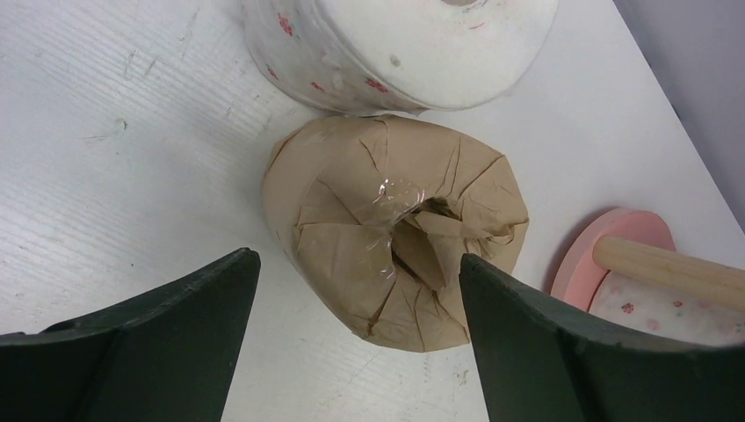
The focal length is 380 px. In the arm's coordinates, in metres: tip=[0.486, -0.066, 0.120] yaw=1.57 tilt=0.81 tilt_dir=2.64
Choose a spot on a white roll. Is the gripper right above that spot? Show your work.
White roll: at (360, 56)
Where the gripper would land: (357, 258)
Error right in the picture ≈ -0.003 m
Error up in the picture ≈ 0.073 m
Picture right, in the arm's axes = (cos(yaw), sin(yaw)) = (cos(1.57), sin(1.57)) = (0.001, 1.000)
Picture up, in the arm's axes = (-sin(yaw), cos(yaw)) = (-1.000, 0.001)
Move = error right · picture right + error up · picture up = -0.003 · (0.001, 1.000) + 0.073 · (-1.000, 0.001) = (-0.073, -0.003) m
New position = tip + move = (0.486, -0.066) + (-0.073, -0.003) = (0.413, -0.069) m
Length of the move = √((-0.073)² + (-0.003)²) = 0.073 m
Lined up (within 0.02 m)? 0.073 ≥ 0.02, so no
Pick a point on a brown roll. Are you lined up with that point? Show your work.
Brown roll: at (392, 193)
Where the gripper would land: (357, 258)
Error right in the picture ≈ 0.012 m
Error up in the picture ≈ 0.025 m
Picture right, in the arm's axes = (cos(yaw), sin(yaw)) = (cos(1.57), sin(1.57)) = (0.001, 1.000)
Picture up, in the arm's axes = (-sin(yaw), cos(yaw)) = (-1.000, 0.001)
Move = error right · picture right + error up · picture up = 0.012 · (0.001, 1.000) + 0.025 · (-1.000, 0.001) = (-0.025, 0.012) m
New position = tip + move = (0.486, -0.066) + (-0.025, 0.012) = (0.461, -0.054) m
Length of the move = √((-0.025)² + 0.012²) = 0.028 m
Lined up (within 0.02 m)? 0.028 ≥ 0.02, so no
